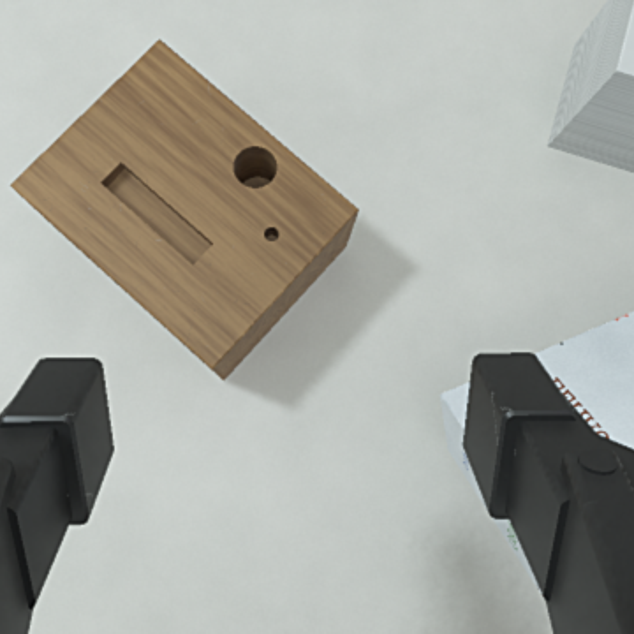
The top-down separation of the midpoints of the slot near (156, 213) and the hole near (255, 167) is 3.8 cm.
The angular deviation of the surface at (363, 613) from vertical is 90 deg.
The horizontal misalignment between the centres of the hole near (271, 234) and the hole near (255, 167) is 2.5 cm.
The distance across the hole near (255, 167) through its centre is 1.5 cm.
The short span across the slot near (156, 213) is 1.0 cm.
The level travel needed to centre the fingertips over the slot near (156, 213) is 8.3 cm.
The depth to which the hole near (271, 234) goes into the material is 1.0 cm.
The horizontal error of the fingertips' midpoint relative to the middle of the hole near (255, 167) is 8.8 cm.
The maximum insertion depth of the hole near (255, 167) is 3.0 cm.
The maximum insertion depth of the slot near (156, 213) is 0.6 cm.
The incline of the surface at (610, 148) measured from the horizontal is 90 deg.
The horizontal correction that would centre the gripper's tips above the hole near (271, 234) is 6.3 cm.
